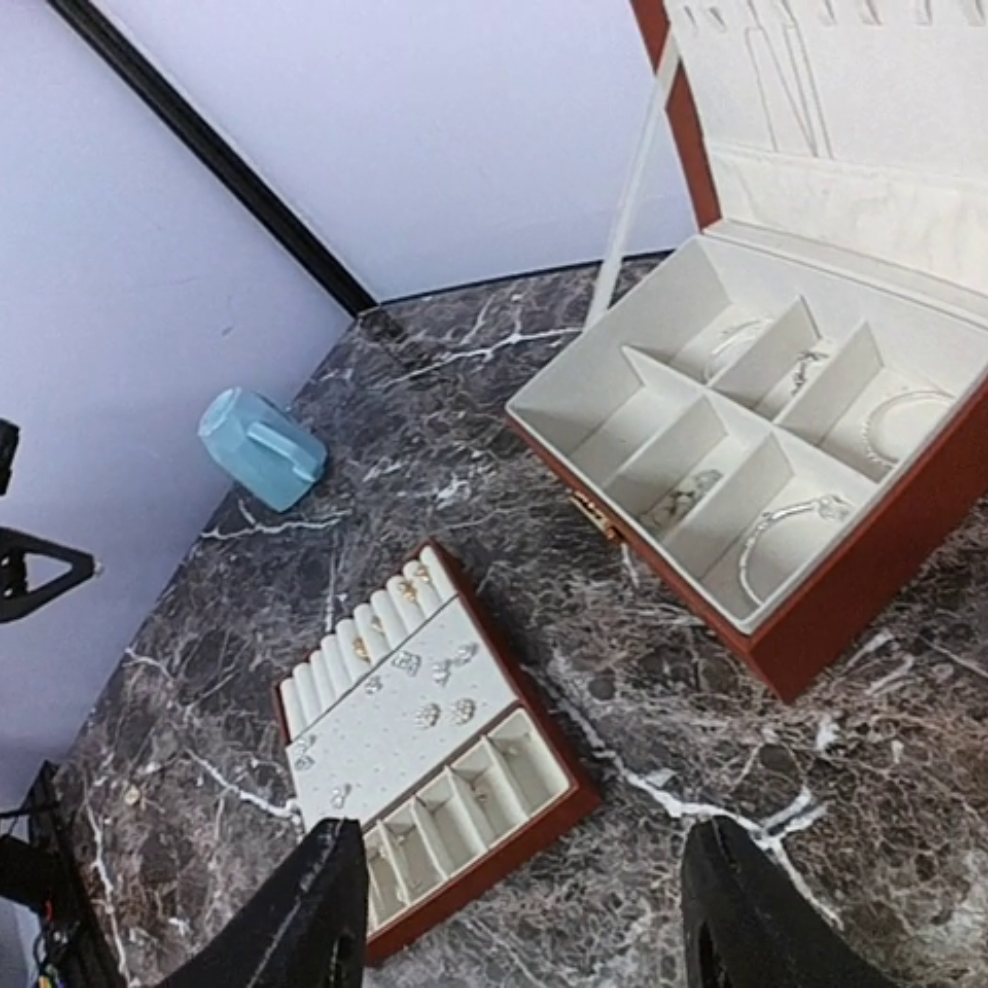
Is the light blue cup's width under 2 inches? Return JSON.
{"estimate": false}
Report the depth value at the light blue cup. (Unit: inches) Return JSON.
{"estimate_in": 24.0}
Tell me how far into the scene the box lid sits, measured from the camera. (Unit: inches) Return JSON.
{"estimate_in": 10.5}
